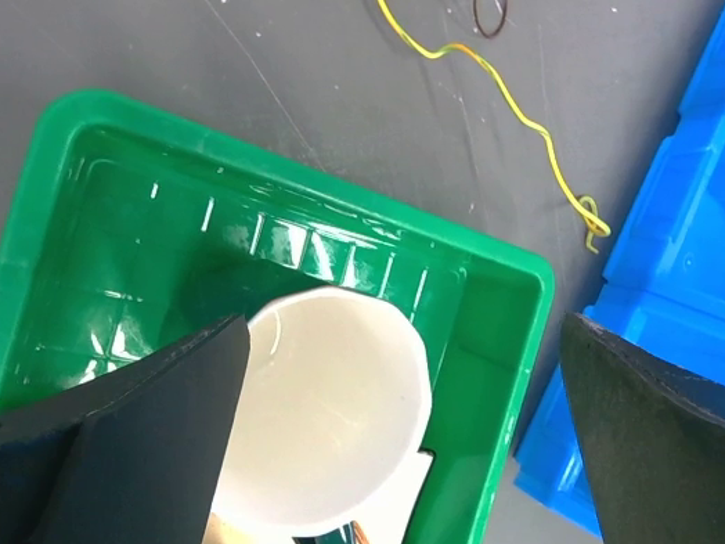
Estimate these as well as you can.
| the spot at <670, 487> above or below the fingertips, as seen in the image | below |
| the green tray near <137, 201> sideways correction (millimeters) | left 116 |
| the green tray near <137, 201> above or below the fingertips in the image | above |
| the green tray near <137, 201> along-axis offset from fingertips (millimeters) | 90 |
